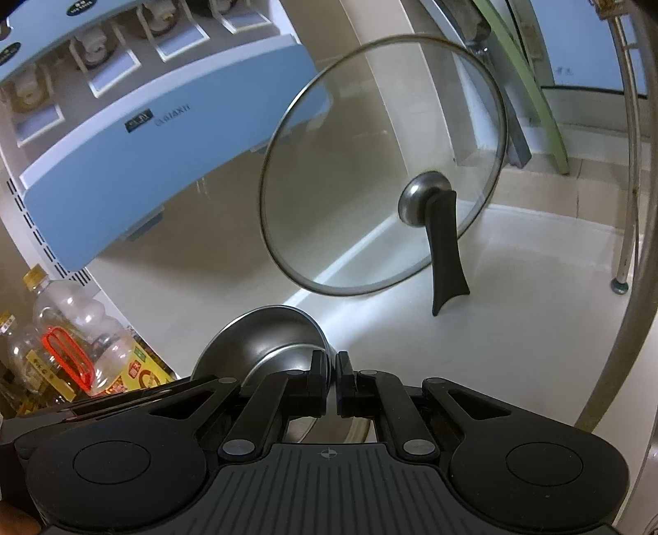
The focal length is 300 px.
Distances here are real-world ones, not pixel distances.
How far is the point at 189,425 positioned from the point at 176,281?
29.0 centimetres

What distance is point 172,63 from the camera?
19.6 cm

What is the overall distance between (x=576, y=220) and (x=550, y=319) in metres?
0.148

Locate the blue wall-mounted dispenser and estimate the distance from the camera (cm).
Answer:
[164,144], 20.8 cm

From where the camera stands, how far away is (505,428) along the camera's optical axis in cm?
5.8

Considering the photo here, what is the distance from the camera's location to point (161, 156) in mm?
209

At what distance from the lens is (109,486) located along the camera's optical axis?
3.7 cm

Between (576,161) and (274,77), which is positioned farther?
(576,161)

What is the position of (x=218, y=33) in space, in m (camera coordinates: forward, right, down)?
(0.209, -0.104, -0.241)

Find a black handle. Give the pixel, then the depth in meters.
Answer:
[445,247], 0.313 meters

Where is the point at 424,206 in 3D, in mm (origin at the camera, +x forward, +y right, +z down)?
(286, 95, -77)

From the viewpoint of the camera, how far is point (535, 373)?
253mm

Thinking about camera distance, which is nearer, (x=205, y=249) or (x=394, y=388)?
(x=394, y=388)

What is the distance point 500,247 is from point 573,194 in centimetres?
14.7

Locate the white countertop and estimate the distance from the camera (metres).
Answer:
(534, 329), 0.291 metres

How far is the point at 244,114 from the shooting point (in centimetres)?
24.2

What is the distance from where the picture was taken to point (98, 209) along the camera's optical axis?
18.9 centimetres

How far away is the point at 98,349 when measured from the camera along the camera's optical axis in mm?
315

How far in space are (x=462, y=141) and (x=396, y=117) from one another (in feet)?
0.362
